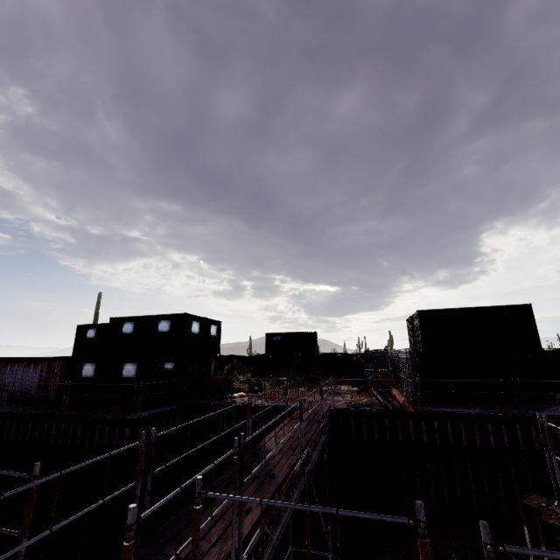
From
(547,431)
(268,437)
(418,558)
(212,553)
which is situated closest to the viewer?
(212,553)

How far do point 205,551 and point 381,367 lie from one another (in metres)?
32.2

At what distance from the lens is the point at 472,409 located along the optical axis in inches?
496

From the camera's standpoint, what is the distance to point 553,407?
505 inches

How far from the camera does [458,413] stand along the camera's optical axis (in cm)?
1198

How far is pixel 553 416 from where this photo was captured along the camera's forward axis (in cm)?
1120

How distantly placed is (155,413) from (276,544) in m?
9.99

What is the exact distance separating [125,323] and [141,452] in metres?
17.4

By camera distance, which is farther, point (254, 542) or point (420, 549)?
point (254, 542)

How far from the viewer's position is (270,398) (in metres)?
16.1

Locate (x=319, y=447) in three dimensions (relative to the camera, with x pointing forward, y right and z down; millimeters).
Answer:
(9820, 1396, 5877)

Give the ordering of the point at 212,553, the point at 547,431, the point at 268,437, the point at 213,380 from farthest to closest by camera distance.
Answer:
the point at 213,380 > the point at 268,437 > the point at 547,431 > the point at 212,553

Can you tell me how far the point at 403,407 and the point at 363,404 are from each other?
6.11 feet

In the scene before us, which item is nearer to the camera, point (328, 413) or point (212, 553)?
point (212, 553)

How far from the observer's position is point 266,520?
4.43 m

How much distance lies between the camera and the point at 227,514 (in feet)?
14.6

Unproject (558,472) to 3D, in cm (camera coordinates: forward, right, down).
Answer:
(457, 455, 313)

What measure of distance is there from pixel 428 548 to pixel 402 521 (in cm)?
20

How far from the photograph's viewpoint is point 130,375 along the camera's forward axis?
49.7 feet

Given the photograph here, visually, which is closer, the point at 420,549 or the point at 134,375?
the point at 420,549

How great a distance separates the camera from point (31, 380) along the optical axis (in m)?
17.0

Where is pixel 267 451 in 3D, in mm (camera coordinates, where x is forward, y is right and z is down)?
(7363, -334, 4522)

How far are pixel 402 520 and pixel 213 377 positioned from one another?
16885mm
